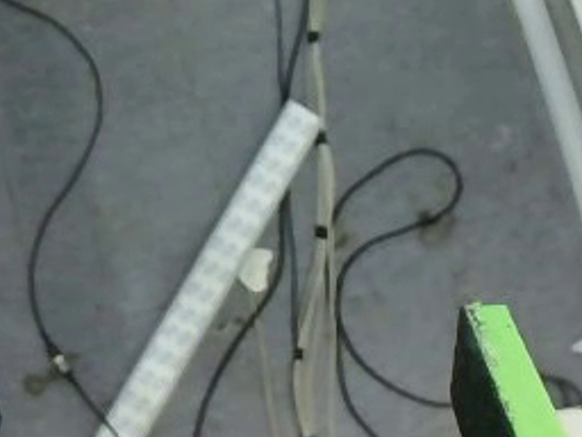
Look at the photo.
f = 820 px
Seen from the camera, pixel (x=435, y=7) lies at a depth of 1.342 meters.
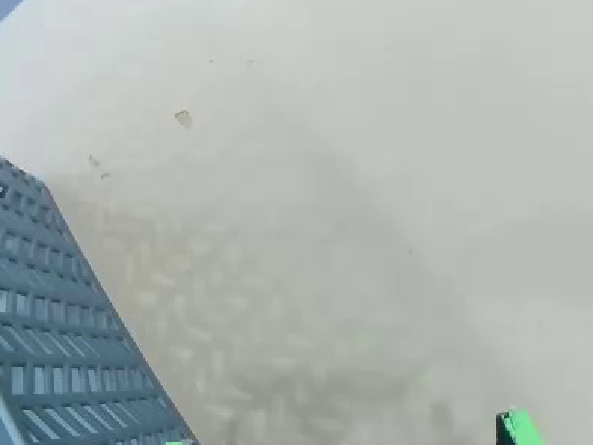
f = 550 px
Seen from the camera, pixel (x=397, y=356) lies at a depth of 0.239 meters.
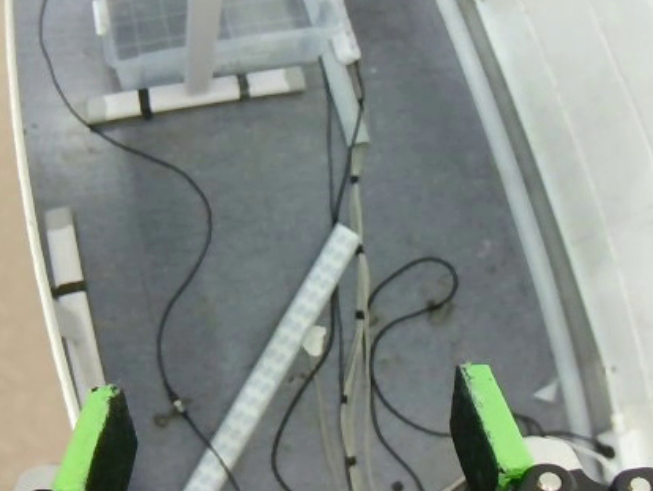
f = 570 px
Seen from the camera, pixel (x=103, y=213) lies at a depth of 1.161 meters.
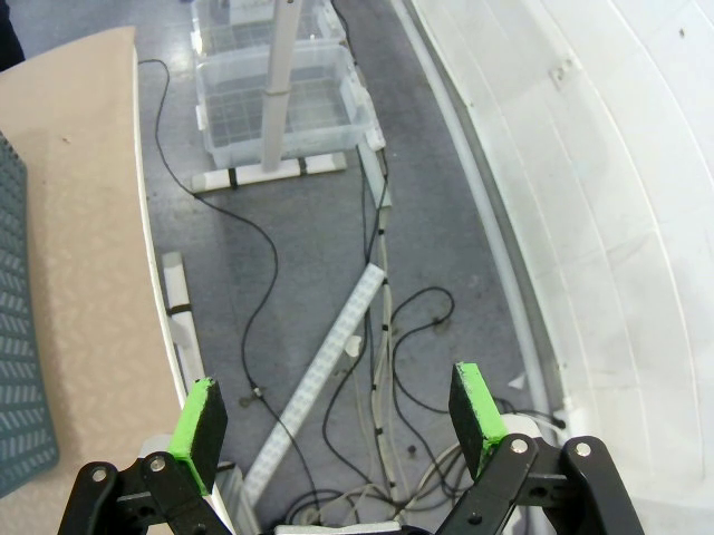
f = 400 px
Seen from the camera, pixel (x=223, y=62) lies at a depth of 1.188 meters.
